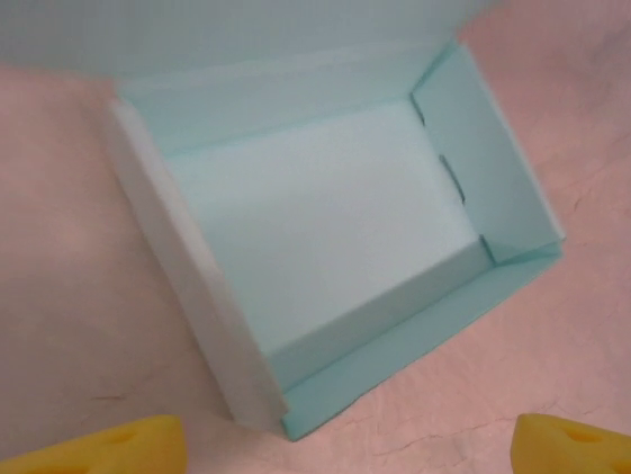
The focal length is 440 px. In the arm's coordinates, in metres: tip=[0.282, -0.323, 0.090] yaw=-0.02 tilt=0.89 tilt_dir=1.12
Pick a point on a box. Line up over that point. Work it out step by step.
Box: pixel (328, 237)
Spot straight below the gripper: (252, 432)
Gap right in the image ≈ 0.027 m
Gap up in the image ≈ 0.078 m
Image right, in the arm's axes = (cos(yaw), sin(yaw)) = (cos(-0.02), sin(-0.02)) = (1.000, -0.020)
Image up, in the arm's axes = (-sin(yaw), cos(yaw)) = (0.020, 1.000)
Move = gap right * image right + gap up * image up = 0.027 * (1.000, -0.020) + 0.078 * (0.020, 1.000) = (0.029, 0.077) m
Goal = tip + move = (0.282, -0.323) + (0.029, 0.077) = (0.311, -0.246) m
Length of the move = sqrt(0.029^2 + 0.077^2) = 0.082 m
Lined up before the move (within 0.02 m)? 0.082 >= 0.02, so no
